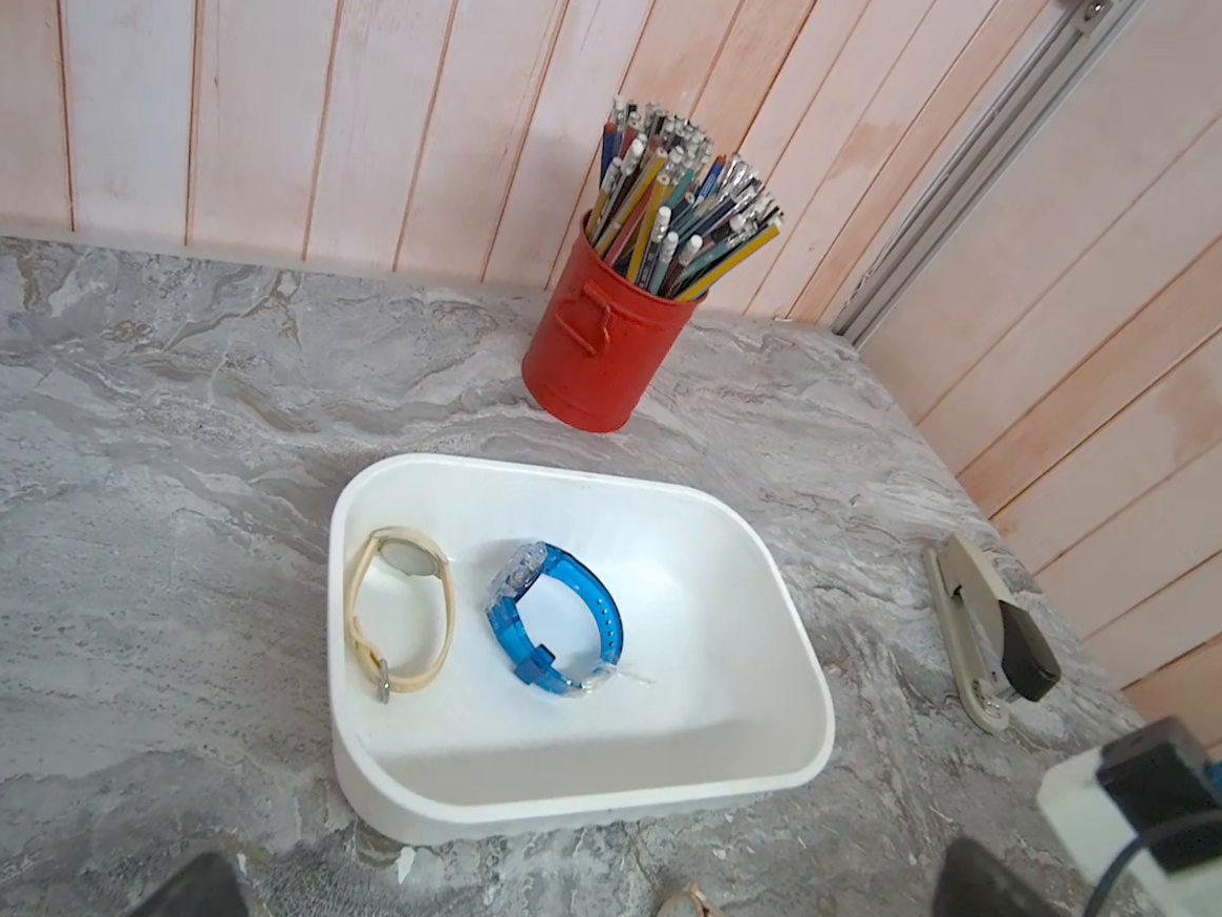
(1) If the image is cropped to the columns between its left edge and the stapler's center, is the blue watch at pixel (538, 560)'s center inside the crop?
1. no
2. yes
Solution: 2
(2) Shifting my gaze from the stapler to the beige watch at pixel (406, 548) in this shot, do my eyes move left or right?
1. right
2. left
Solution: 2
